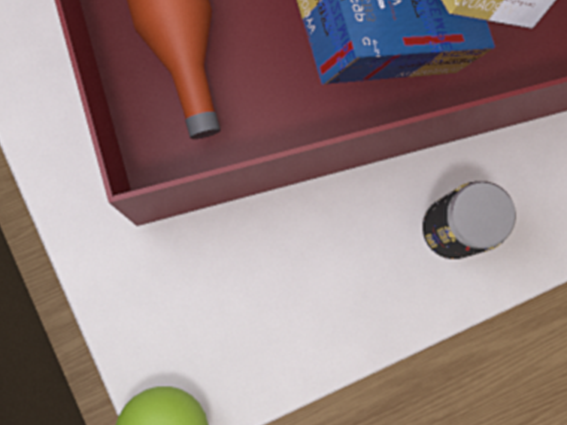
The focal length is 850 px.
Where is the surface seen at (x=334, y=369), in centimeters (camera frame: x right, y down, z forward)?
(5.1, 15.4, 83.3)

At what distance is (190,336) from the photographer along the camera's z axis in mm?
832

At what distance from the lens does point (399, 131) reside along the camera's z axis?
71.9 centimetres

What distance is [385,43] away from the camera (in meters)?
0.728

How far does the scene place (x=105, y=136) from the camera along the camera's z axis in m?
0.746

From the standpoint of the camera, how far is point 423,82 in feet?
2.855

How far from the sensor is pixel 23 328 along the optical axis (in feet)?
4.713

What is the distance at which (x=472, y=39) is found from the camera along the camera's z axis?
0.778 metres

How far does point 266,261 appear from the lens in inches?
33.22

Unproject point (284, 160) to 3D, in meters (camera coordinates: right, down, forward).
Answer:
(0.001, -0.043, 0.702)
